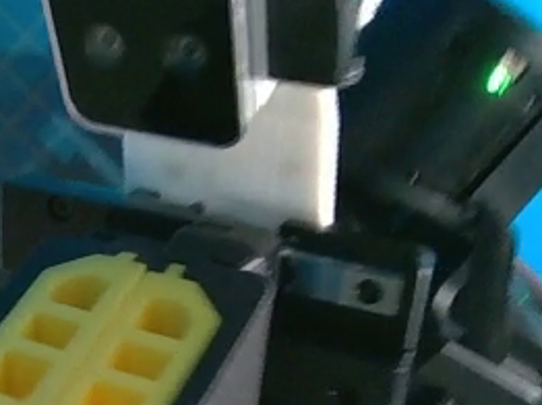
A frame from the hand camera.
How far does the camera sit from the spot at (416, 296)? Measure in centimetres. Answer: 18.0 cm
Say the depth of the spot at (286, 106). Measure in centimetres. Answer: 17.9 cm
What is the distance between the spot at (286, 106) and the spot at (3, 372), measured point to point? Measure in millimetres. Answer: 82 mm
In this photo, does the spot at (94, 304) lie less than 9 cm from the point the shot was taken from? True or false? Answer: False
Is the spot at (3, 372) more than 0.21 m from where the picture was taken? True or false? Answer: False
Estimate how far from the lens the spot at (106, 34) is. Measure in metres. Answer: 0.161 m
